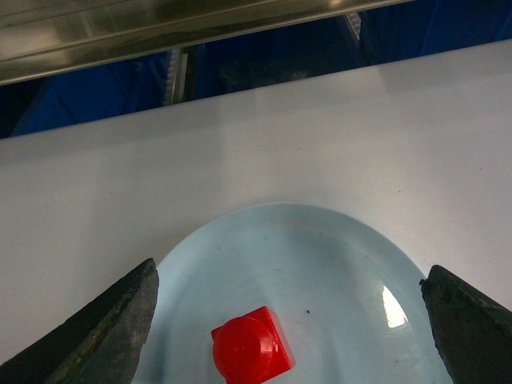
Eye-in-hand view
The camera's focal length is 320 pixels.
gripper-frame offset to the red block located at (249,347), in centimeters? 1.5 to the left / 7.6 down / 2.6 forward
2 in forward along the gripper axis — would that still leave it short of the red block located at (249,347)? no
